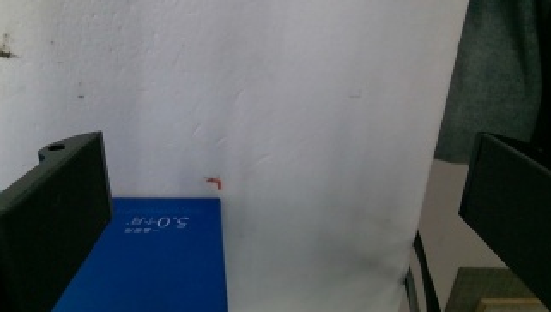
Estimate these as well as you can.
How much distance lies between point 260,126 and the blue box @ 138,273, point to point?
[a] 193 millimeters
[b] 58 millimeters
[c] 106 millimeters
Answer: c
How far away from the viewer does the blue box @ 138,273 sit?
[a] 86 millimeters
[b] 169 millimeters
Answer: b
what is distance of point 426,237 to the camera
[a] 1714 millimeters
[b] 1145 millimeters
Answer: b
